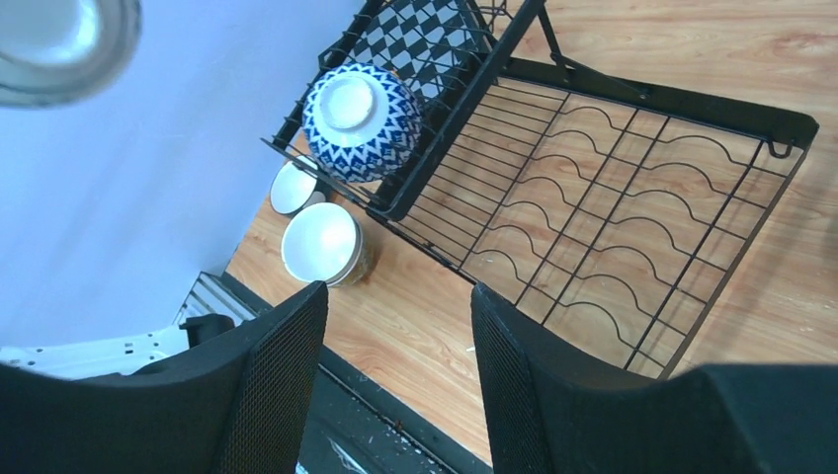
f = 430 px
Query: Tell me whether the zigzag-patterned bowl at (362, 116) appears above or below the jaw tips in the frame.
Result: above
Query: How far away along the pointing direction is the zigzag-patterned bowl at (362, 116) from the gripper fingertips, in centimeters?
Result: 22.9 centimeters
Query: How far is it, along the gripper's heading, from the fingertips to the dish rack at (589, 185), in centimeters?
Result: 29.7 centimeters
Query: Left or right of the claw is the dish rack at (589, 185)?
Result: right
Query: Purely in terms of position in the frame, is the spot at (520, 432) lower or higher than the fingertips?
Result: lower
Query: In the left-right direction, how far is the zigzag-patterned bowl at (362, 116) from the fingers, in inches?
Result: left 1.6 inches
